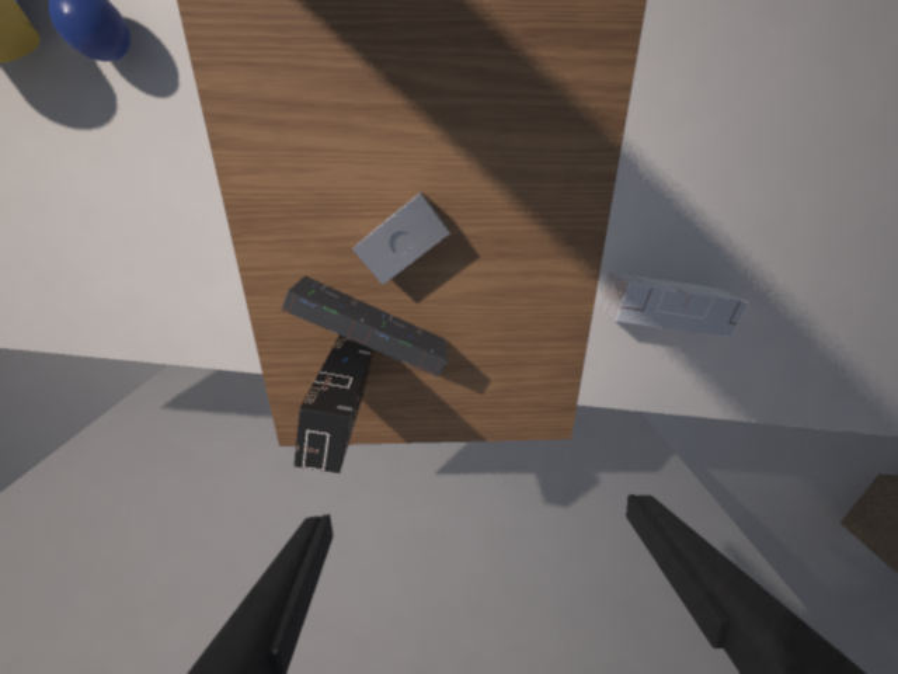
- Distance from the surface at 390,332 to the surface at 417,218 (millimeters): 99
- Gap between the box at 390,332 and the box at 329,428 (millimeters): 11
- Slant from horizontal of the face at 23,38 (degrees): 90
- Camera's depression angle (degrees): 65
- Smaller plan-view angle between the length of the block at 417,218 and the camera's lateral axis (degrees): 37
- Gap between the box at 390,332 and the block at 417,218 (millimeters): 33
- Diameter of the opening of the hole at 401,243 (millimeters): 19
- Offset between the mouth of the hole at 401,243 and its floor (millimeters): 4
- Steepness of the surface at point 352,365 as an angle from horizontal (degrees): 90
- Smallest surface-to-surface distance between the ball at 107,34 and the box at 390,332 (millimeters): 188
